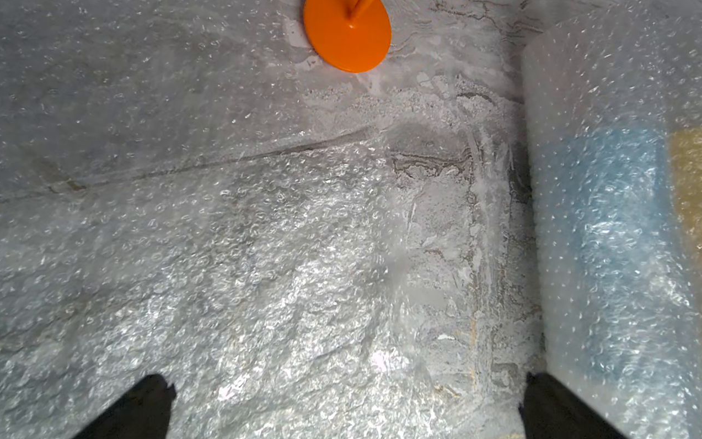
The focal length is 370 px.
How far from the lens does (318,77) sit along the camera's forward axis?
11.06 inches

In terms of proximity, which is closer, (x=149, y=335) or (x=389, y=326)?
(x=149, y=335)

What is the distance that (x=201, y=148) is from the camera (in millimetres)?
252

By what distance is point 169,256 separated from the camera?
0.242 meters

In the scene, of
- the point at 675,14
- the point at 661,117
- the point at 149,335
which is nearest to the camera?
the point at 149,335

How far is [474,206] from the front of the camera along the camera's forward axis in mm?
311

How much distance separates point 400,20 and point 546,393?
29.2cm

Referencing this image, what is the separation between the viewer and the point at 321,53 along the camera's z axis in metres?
0.280

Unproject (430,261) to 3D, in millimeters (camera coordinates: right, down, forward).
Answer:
(63, 30, 295)

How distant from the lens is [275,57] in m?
0.272

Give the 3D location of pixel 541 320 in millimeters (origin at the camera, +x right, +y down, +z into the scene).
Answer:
(162, 79, 321)

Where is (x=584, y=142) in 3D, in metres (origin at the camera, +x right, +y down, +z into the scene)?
(0.172, -0.054, 0.270)

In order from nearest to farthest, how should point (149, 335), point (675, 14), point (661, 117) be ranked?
1. point (149, 335)
2. point (661, 117)
3. point (675, 14)

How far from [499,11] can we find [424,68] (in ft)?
0.346

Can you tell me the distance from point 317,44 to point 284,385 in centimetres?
23.2

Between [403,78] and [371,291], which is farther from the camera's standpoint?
[403,78]

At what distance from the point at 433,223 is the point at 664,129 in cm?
17.9

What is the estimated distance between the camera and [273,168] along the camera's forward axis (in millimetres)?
265

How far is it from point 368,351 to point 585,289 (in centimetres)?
15.9

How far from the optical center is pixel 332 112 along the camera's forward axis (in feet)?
0.924

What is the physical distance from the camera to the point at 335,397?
26.4 cm

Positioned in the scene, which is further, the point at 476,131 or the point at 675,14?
the point at 675,14

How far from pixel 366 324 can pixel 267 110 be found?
0.535 feet
